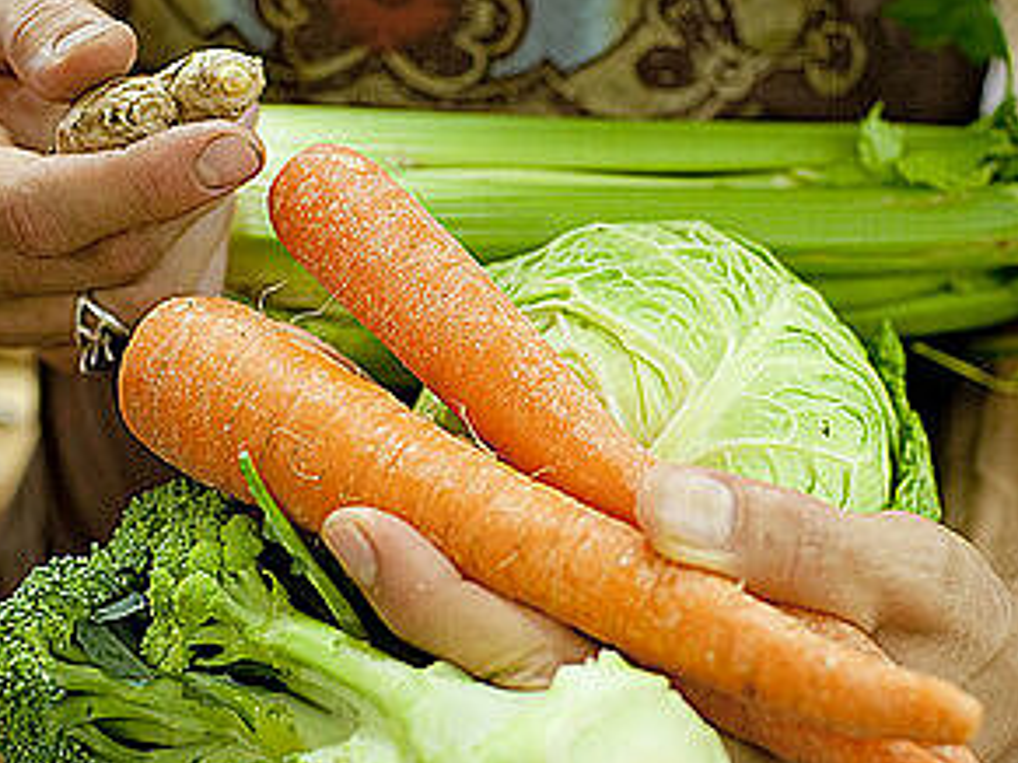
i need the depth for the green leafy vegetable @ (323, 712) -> Approx. 60.1 centimetres
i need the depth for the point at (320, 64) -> Approx. 74.3 centimetres
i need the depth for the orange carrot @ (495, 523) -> Approx. 60.7 centimetres
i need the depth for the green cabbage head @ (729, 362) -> Approx. 66.6 centimetres
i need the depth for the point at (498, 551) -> Approx. 60.4 centimetres
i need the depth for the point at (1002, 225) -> Approx. 74.9 centimetres
